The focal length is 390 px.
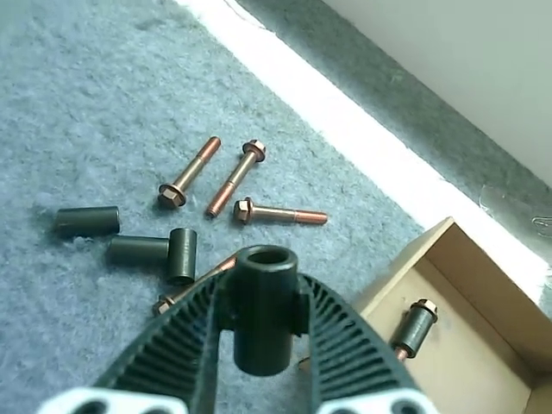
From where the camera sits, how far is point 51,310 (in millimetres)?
223

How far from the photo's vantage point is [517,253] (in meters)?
0.379

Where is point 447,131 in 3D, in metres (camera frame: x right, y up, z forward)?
(0.181, 0.085, 0.438)

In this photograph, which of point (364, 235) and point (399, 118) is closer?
point (364, 235)

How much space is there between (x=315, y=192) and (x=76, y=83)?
0.678ft

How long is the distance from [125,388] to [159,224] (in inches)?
7.95

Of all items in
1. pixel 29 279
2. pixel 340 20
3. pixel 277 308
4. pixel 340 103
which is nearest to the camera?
pixel 277 308

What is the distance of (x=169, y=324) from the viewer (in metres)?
0.096

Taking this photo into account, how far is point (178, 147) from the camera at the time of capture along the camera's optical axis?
30.6 centimetres

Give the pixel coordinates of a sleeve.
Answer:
(261, 337)

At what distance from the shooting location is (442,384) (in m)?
0.282

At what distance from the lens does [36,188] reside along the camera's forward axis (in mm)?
253

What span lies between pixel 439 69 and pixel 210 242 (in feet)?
1.124

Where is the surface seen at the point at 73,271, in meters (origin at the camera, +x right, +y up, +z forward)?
(-0.129, -0.039, 0.237)

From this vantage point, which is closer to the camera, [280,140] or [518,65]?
[280,140]

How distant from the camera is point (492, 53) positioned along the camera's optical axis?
40.8cm

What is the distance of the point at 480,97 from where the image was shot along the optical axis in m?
0.442

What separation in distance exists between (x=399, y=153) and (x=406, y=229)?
87 mm
